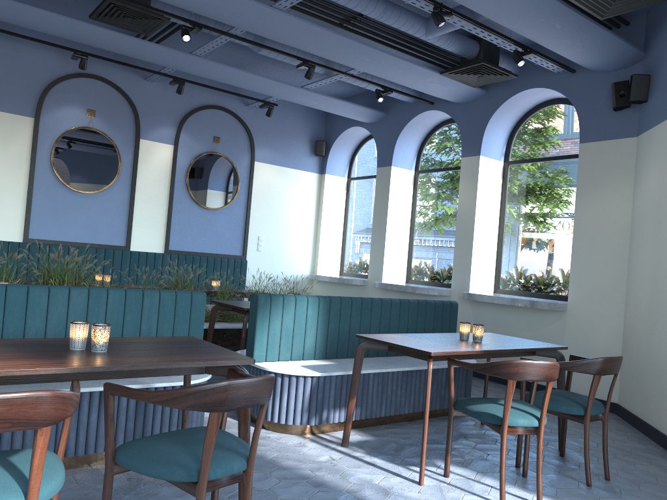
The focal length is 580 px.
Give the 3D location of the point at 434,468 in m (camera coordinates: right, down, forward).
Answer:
(0.63, 1.36, 3.59)

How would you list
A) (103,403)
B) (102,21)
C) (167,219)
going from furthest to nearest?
(167,219)
(102,21)
(103,403)

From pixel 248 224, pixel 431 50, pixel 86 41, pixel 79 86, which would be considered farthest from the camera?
pixel 248 224

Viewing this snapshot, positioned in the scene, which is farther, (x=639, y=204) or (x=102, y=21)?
(x=102, y=21)

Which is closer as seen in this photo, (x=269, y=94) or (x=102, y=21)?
(x=102, y=21)

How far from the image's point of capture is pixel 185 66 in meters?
6.84

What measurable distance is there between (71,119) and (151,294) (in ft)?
15.3

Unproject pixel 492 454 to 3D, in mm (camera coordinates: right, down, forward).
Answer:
(1093, 1405, 3963)

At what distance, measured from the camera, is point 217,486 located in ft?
6.95

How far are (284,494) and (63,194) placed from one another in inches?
224

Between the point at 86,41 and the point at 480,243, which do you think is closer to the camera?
the point at 86,41

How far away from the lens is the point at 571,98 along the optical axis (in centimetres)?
618

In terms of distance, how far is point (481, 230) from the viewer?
23.5 ft

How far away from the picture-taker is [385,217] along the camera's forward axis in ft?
27.5

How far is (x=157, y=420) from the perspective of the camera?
3.34 metres

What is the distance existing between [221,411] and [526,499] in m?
2.07

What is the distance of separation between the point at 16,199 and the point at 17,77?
147cm

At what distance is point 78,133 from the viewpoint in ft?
24.2

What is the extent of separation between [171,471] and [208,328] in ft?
12.0

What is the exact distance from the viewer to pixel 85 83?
7.43 meters

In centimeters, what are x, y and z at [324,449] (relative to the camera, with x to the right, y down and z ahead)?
(-6, 131, 378)

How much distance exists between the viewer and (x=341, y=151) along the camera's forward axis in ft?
31.9

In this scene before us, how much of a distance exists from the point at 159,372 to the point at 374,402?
2.22m
